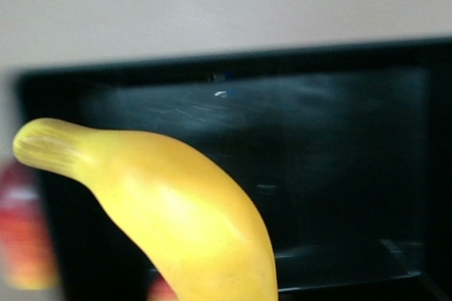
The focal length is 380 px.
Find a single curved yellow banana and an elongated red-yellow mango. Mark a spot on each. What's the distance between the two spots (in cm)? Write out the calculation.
Single curved yellow banana: at (193, 259), depth: about 12.7 cm
Elongated red-yellow mango: at (20, 229), depth: about 29.9 cm
Offset in the image plane: about 17.0 cm
Depth offset = 29.9 - 12.7 = 17.2 cm
Total distance = sqrt(offset in the image plane^2 + depth offset^2) = sqrt(17.0^2 + 17.2^2) = 24.2 cm
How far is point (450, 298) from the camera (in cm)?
34.9
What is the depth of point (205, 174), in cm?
13.4
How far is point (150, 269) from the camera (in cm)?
36.4
